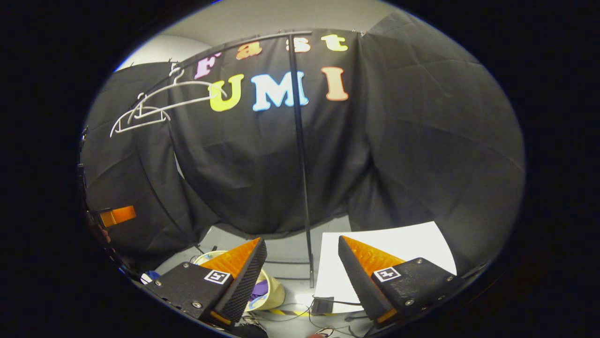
Of pixel column 364, row 210 and pixel column 391, row 243, which one is farther from the camera? Answer in a sentence. That's pixel column 364, row 210.
Is pixel column 211, row 173 nearer the camera than pixel column 373, row 110, or is it the reverse? Answer in a sentence. That's pixel column 373, row 110.
Estimate how far from the lens pixel column 298, row 205 is. Tell me briefly. Close to 1.190 m.
Guess how far pixel column 210, row 203 is from the lens. Tell me briefly. Depth: 1.170 m.
Find the distance between pixel column 230, row 173 and the camera. Tell me briefly. 1.020 m or so.
How much distance lies between pixel column 211, row 173 and pixel column 210, row 203, point to point? Answer in a sentence. That's roughly 0.397 m.
